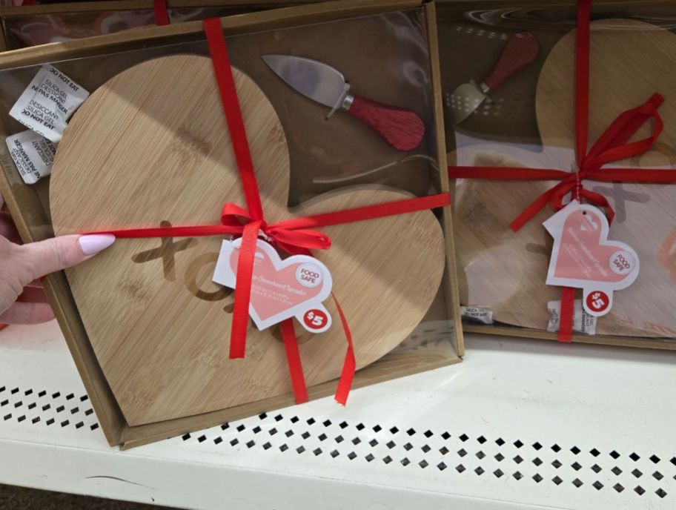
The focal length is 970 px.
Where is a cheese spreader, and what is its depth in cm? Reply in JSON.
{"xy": [341, 98], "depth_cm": 58.6}
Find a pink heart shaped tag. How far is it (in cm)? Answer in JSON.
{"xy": [279, 285], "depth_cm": 58.0}
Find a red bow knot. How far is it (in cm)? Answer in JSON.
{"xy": [598, 159], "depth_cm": 59.6}
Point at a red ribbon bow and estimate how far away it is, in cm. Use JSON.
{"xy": [278, 231], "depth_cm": 57.2}
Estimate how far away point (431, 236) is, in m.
0.601
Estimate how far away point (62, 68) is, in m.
0.547
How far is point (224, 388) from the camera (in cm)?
60.3
